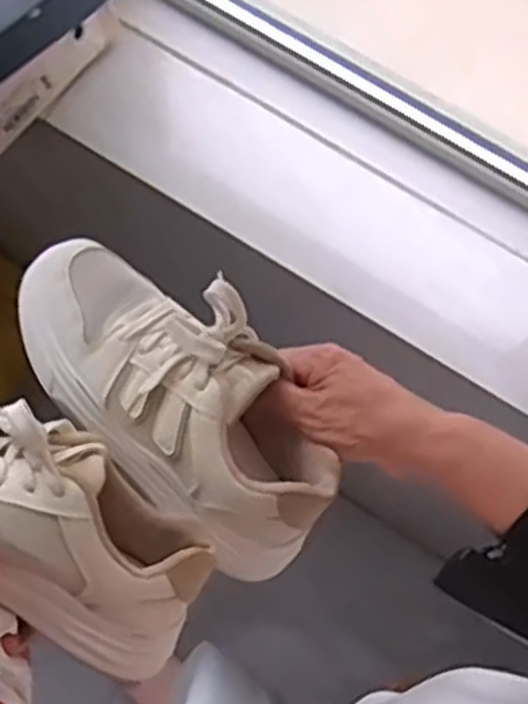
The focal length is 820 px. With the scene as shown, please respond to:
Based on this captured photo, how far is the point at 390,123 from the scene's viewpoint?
80.2 centimetres

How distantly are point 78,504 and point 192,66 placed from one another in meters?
0.533

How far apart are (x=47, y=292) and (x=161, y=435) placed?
0.121 meters

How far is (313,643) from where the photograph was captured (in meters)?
1.298

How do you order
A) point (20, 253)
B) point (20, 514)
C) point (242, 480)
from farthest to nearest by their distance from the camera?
point (20, 253)
point (242, 480)
point (20, 514)

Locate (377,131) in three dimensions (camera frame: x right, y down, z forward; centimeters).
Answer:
(9.6, -19.2, 80.5)

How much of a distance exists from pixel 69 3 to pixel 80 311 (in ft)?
1.097

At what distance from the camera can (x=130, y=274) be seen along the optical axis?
0.545 m

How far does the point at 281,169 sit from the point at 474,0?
30.5 cm

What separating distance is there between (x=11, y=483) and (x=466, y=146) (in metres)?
0.543

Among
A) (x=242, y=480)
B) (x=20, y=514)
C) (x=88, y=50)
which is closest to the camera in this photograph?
(x=20, y=514)

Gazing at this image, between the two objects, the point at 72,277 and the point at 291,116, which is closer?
the point at 72,277

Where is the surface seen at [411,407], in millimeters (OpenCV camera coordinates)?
(83, 35, 497)

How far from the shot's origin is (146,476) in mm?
511

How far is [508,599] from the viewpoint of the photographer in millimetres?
477

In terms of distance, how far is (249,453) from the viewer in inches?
21.69

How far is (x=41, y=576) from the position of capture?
0.415m

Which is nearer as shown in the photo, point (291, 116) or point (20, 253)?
point (291, 116)

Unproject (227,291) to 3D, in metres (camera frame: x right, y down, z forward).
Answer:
(-0.023, -0.033, 0.494)

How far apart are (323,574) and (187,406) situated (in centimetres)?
88.7

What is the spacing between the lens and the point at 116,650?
1.428 feet

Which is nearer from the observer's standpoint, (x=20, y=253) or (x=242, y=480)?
(x=242, y=480)

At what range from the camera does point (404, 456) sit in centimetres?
49.4
